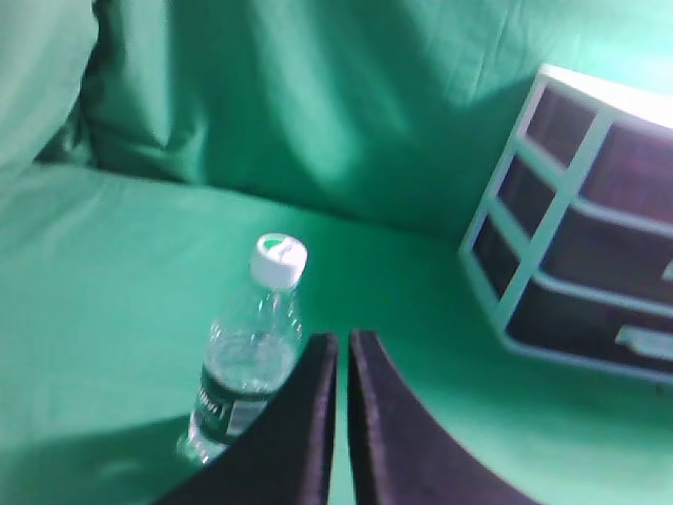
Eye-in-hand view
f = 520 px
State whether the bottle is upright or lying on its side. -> upright
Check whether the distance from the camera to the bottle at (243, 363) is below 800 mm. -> Yes.
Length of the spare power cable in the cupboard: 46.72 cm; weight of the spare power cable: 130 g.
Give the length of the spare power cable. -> 46.72 cm
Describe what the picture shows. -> A clear bottle with a white cap and a dark label stands on a green surface in front of a green backdrop, with a dark-panelled, pale-framed object on the right and dark gripper fingers at the bottom.
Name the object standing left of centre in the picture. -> a clear plastic bottle
